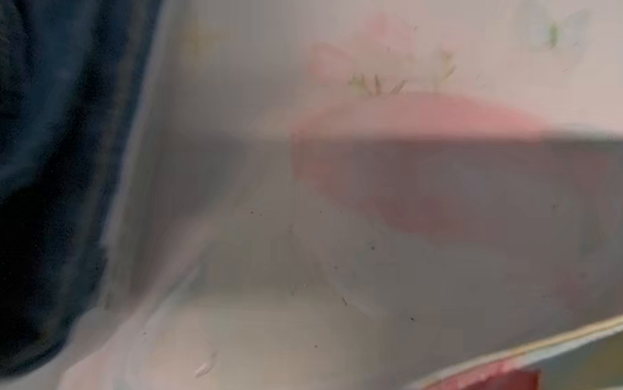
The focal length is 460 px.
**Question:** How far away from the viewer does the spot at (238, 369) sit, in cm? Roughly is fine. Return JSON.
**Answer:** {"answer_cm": 22}

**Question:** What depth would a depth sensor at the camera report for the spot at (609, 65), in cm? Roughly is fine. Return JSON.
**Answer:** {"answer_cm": 24}

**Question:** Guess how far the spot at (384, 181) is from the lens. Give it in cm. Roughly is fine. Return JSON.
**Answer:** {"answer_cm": 23}

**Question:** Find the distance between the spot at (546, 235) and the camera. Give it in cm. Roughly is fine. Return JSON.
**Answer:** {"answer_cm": 22}

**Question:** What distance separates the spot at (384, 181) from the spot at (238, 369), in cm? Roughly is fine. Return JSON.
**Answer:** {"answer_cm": 11}

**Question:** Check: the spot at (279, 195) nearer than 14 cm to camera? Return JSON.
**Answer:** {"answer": false}

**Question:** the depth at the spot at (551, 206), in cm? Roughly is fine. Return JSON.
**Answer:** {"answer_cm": 22}

